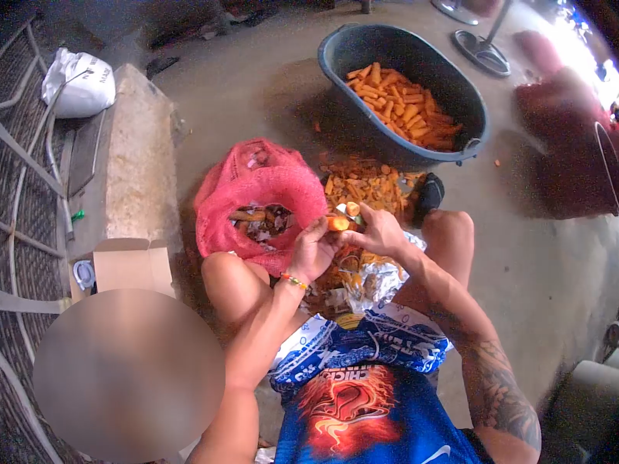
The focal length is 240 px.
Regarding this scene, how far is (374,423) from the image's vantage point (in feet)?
0.82

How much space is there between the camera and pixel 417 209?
0.90m

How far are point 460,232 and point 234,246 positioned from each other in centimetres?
64.8

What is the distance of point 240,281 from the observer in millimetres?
455

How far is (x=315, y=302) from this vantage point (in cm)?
84.0

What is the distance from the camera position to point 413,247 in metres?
0.43

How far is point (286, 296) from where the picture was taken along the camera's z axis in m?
0.43

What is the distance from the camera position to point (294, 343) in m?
0.46

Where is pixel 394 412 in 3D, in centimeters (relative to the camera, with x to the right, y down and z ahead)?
(14.4, 28.9, 28.2)

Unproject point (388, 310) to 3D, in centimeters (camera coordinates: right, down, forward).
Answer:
(19.0, 18.4, 52.1)

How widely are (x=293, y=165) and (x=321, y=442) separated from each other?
716 mm

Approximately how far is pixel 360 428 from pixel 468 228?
0.42 metres

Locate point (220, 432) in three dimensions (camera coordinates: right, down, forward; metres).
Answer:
(-0.119, 0.274, 0.219)

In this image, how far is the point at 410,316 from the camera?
454 millimetres

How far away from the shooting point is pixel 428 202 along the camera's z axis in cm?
88.8

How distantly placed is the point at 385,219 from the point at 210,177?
1.901 feet

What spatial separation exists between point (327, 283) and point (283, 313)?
41.3 centimetres

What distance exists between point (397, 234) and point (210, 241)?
57.5cm
